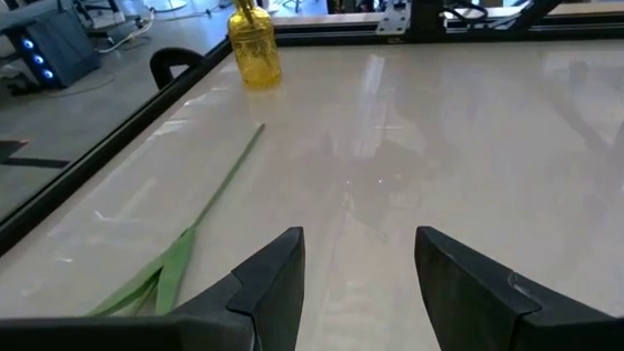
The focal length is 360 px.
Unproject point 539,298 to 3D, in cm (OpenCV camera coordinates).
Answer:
(4.0, 2.2, 6.1)

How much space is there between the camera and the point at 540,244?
27.2cm

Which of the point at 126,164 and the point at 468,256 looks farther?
the point at 126,164

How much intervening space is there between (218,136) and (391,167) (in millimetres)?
231

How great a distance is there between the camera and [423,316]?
0.24 metres

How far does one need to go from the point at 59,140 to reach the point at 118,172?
241.8 cm

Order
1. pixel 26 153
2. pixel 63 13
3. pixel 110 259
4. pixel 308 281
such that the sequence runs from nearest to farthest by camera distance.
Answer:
pixel 308 281 → pixel 110 259 → pixel 26 153 → pixel 63 13

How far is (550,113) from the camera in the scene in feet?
1.32

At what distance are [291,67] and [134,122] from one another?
0.26 metres

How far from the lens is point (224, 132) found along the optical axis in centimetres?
47.8

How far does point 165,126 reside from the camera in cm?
51.3

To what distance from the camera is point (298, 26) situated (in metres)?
0.73

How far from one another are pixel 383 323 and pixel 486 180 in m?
0.18

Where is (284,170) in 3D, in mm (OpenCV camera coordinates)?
(-29, -5, 396)

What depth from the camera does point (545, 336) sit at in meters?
0.05

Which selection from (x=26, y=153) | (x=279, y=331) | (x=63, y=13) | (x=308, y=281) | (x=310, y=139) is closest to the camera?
(x=279, y=331)

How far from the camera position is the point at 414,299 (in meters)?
0.25

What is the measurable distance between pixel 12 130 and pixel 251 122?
293.3 cm

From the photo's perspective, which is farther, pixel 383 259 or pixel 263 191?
pixel 263 191

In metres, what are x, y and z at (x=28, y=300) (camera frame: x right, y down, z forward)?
(-0.238, 0.105, 0.306)

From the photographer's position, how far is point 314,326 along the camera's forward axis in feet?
0.82

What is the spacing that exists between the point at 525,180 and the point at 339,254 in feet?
0.63

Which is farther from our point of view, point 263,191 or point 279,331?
point 263,191
